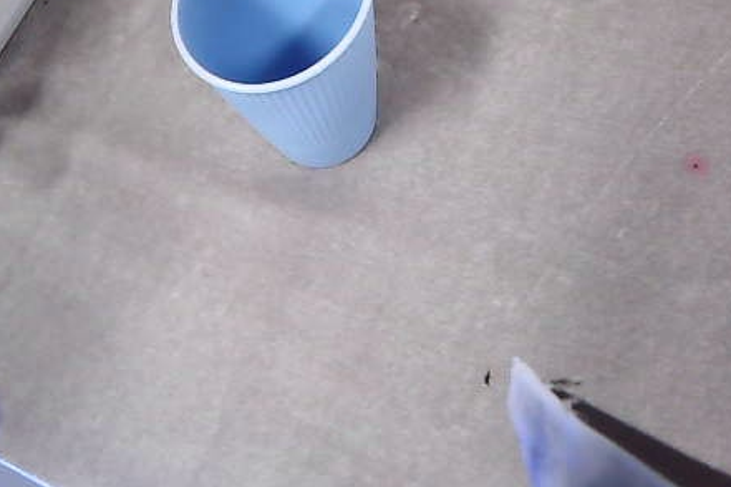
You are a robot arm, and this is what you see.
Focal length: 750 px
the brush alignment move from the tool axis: left by 6 in; up by 2 in
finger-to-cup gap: 11 in
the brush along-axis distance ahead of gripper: 14 in
